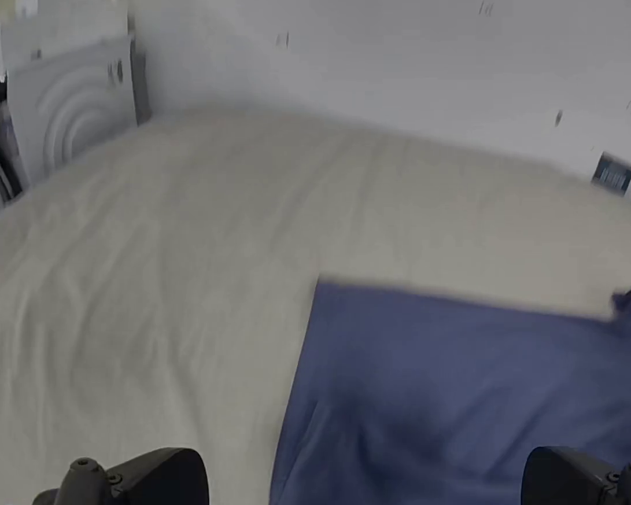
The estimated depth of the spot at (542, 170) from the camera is 34 in.
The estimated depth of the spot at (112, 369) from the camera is 12 in.
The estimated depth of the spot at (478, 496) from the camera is 8 in.
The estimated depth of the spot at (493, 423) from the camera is 10 in.
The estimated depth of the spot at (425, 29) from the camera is 34 in.
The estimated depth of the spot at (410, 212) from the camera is 21 in.
